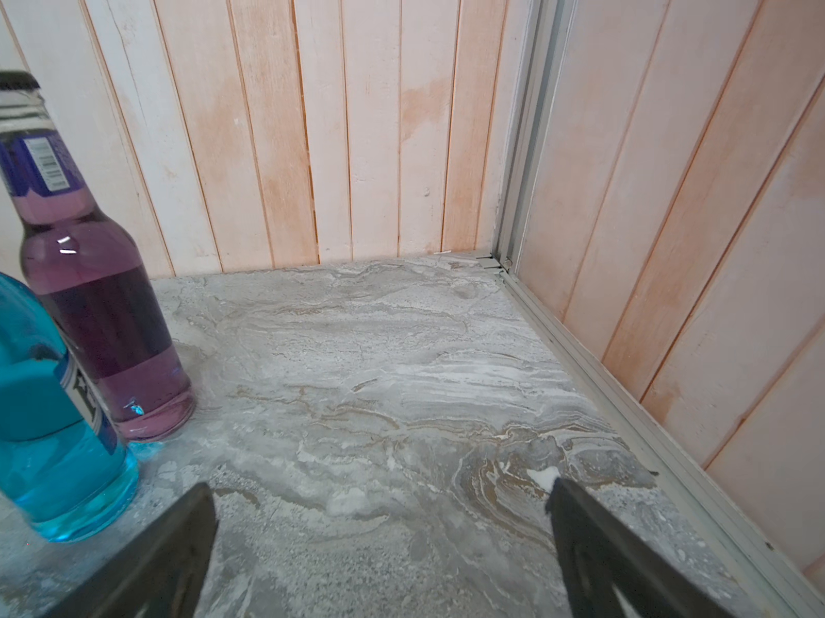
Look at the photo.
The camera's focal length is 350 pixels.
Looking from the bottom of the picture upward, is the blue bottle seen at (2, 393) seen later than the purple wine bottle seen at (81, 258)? no
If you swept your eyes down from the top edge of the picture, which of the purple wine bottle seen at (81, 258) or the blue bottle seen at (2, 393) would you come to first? the purple wine bottle
